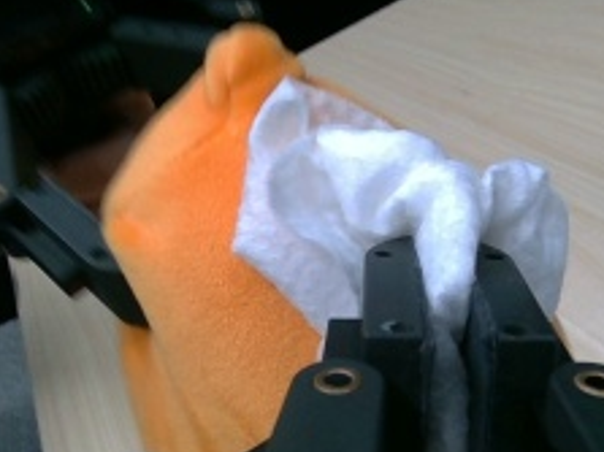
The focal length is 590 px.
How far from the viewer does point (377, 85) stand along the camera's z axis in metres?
0.48

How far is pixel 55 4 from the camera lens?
0.20 meters

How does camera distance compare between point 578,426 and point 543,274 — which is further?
point 543,274

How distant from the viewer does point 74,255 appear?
0.463ft

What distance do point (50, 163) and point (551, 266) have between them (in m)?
0.16

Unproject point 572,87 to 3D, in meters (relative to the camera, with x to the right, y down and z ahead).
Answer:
(0.182, -0.093, 0.379)

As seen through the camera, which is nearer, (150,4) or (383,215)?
(383,215)

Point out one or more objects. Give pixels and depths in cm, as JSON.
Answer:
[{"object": "crumpled white wipe", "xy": [396, 196], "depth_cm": 10.3}]

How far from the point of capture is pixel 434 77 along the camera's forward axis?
0.46m

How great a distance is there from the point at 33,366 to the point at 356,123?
294 mm

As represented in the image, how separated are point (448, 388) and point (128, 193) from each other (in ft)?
0.31

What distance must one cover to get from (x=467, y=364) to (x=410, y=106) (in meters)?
0.38

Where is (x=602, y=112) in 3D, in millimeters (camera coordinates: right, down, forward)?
(187, -71, 347)

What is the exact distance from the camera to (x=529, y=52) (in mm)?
437

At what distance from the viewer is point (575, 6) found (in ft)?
1.55

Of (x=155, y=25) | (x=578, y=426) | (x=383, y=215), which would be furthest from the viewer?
(x=155, y=25)

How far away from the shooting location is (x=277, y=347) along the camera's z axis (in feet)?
0.39

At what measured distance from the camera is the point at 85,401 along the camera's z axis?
320 mm
